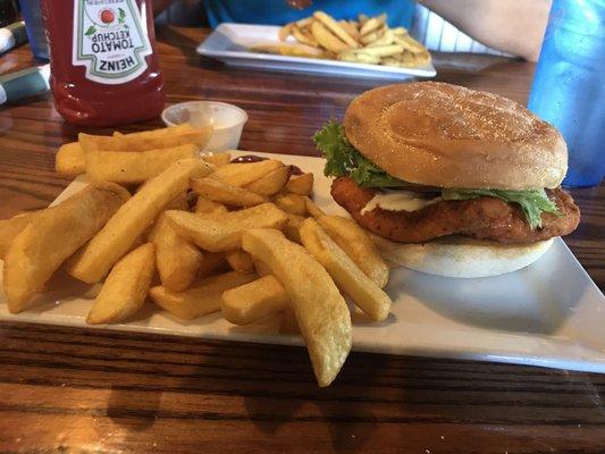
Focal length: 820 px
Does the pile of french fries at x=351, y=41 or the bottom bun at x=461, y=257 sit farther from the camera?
The pile of french fries.
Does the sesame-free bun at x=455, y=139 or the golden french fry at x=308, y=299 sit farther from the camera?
The sesame-free bun.
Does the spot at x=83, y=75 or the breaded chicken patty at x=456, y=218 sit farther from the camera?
The spot at x=83, y=75.
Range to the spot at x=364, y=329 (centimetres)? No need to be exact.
39 cm.
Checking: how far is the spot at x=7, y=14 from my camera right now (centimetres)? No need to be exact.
84 cm.
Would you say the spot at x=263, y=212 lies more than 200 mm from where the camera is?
Yep.
